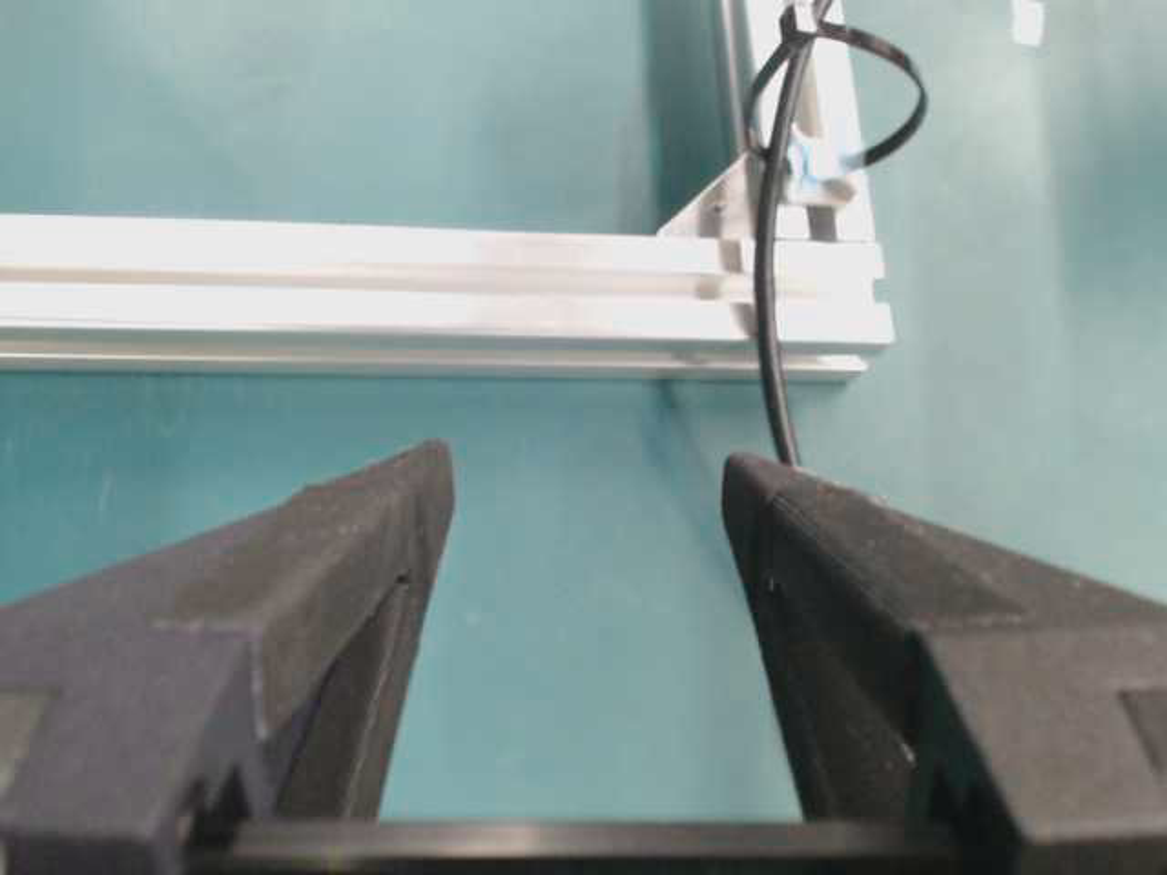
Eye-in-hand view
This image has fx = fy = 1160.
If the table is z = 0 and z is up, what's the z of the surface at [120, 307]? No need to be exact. About 0.03 meters
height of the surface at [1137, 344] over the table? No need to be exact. About 0.00 meters
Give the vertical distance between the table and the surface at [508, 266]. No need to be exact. About 0.03 meters
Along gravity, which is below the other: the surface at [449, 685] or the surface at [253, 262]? The surface at [449, 685]
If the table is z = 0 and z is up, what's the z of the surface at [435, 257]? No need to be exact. About 0.03 meters
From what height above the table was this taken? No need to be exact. About 0.30 meters
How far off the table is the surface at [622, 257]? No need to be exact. About 0.03 meters
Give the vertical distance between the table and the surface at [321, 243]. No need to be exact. About 0.03 meters
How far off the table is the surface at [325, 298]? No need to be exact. About 0.03 meters
